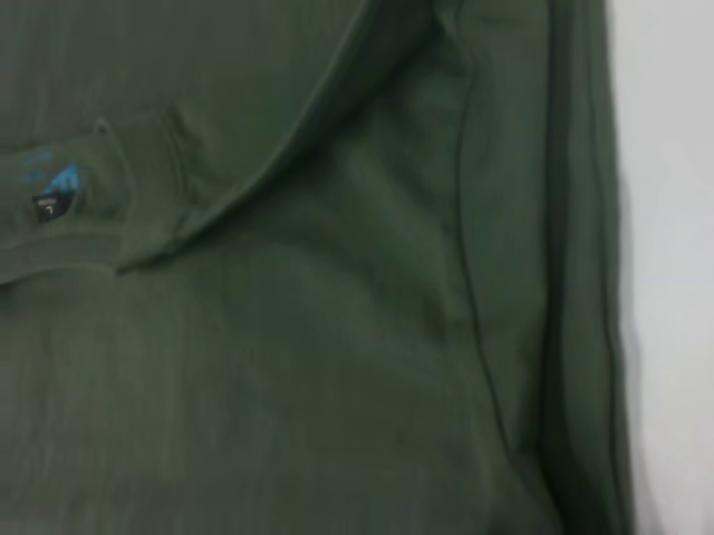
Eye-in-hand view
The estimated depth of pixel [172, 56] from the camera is 328 millimetres.
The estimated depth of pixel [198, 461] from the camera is 274 millimetres.
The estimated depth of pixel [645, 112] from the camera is 224 millimetres.
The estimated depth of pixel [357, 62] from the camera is 242 millimetres.
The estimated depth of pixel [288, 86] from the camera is 292 millimetres.
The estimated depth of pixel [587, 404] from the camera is 212 millimetres.
